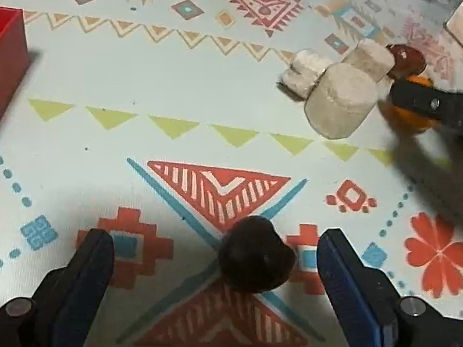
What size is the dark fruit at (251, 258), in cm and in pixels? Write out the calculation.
Actual size ≈ 2.5 cm
Opposite edges: (226, 280), (280, 236)
Size in pixels = √((280 - 226)² + (280 - 236)²) = 70 px
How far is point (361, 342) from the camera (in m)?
0.07
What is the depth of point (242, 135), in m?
0.18
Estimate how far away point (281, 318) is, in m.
0.13
